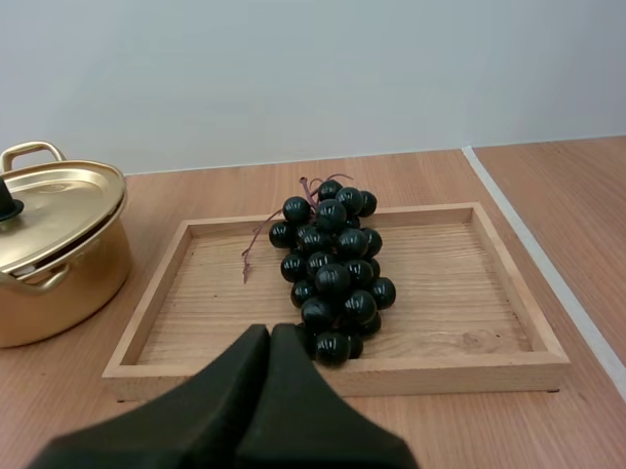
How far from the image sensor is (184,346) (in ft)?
0.863

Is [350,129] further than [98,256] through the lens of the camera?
Yes

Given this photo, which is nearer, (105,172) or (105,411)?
(105,411)

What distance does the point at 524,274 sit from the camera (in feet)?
0.964

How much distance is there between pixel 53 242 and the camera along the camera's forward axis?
0.259 m

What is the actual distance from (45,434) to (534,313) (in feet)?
0.977

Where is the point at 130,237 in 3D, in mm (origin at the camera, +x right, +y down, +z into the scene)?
(-178, 3, 389)

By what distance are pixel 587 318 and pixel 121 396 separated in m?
0.301

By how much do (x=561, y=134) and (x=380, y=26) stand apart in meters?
0.250

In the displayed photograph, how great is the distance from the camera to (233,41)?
0.400 meters

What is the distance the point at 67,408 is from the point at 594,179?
48.1 centimetres

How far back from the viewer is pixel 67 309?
28.2 centimetres

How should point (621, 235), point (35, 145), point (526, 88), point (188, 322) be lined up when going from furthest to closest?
point (526, 88) > point (35, 145) > point (621, 235) > point (188, 322)

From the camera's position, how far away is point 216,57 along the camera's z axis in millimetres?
411

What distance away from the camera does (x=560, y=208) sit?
1.161 ft

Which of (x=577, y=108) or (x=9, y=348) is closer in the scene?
(x=9, y=348)

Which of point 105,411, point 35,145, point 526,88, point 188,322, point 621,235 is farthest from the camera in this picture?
point 526,88

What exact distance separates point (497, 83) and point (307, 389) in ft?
1.452

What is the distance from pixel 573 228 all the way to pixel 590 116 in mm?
195

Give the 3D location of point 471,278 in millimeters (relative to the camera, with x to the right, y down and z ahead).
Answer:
(115, 32, 286)

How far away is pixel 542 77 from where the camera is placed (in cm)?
41.8

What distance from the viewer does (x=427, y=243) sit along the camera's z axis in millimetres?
321

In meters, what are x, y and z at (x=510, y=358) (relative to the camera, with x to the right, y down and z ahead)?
(0.107, 0.068, 0.214)
